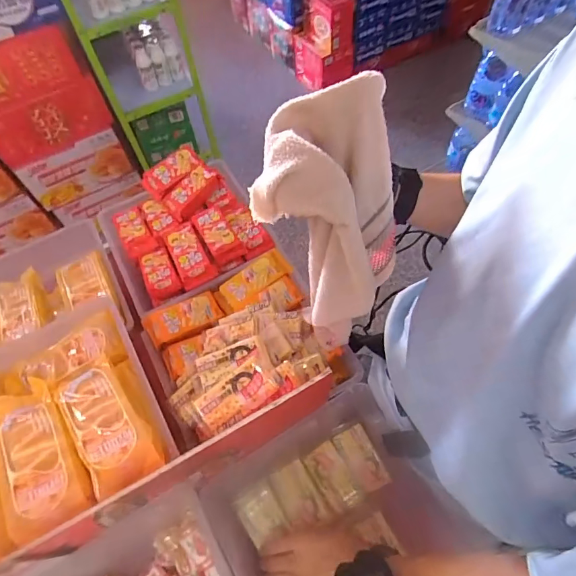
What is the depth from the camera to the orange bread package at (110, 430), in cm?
51.7
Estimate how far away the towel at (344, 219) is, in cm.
39.5
